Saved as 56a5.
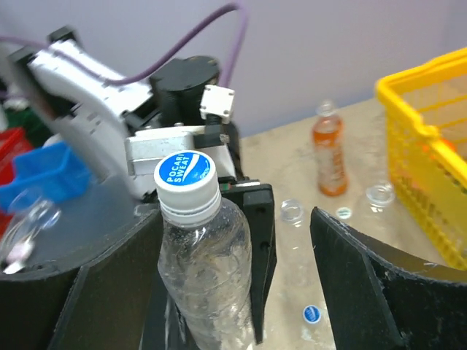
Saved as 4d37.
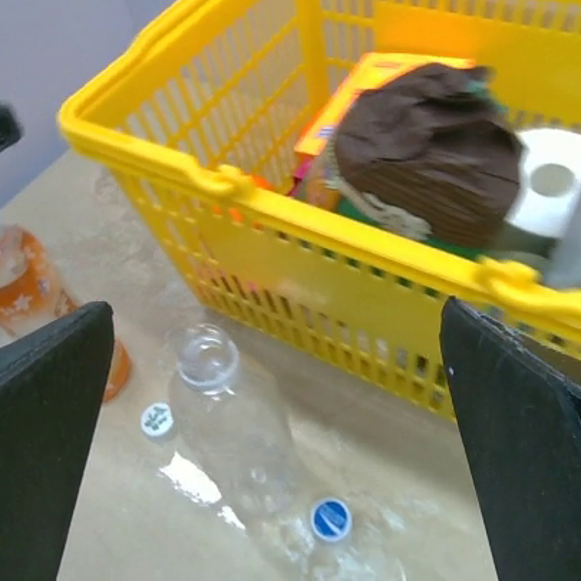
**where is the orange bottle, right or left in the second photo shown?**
left

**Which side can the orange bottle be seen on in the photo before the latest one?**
right

